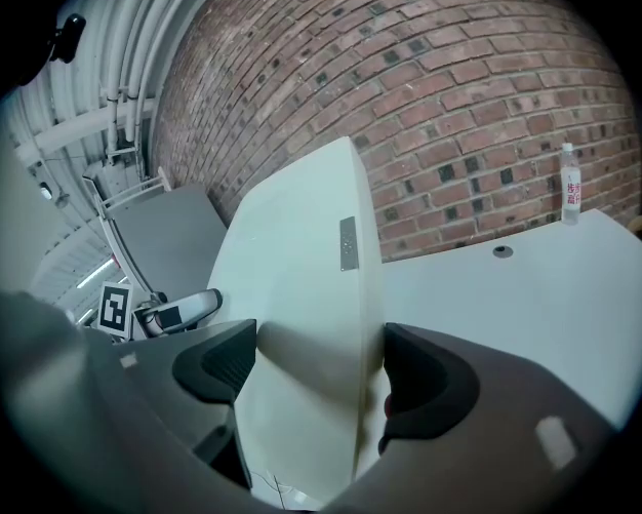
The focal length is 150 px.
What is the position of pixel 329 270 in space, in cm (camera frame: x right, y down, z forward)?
(0.5, 0.7, 8.3)

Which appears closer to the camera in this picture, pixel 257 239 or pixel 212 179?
pixel 257 239

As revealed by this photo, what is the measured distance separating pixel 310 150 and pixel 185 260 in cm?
73.4

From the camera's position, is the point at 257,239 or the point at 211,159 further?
the point at 211,159

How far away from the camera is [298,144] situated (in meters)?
0.449

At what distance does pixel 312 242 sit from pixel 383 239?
47.7cm

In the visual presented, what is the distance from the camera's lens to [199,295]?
14.8 centimetres

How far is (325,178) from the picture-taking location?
112mm

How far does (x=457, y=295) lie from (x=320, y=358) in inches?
15.80

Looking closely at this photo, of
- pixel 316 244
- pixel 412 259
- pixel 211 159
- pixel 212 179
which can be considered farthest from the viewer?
pixel 212 179

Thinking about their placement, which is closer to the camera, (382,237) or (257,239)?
(257,239)

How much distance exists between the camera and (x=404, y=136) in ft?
1.050

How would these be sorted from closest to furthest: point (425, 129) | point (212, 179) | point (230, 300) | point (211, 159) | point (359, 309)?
point (359, 309)
point (230, 300)
point (425, 129)
point (211, 159)
point (212, 179)

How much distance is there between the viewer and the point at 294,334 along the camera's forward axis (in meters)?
0.079

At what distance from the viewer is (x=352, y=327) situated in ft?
0.212

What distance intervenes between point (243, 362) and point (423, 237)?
1.793 ft

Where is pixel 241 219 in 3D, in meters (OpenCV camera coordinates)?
(-0.088, -0.042, 0.158)

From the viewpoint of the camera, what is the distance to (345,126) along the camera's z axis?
36.6cm

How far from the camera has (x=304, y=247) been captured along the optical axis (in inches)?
3.88

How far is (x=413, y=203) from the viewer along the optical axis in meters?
0.410

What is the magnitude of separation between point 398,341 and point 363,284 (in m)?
0.033

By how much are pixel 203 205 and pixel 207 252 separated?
0.269 metres

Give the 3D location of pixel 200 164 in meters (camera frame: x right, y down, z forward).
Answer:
(-0.736, -0.559, 0.712)
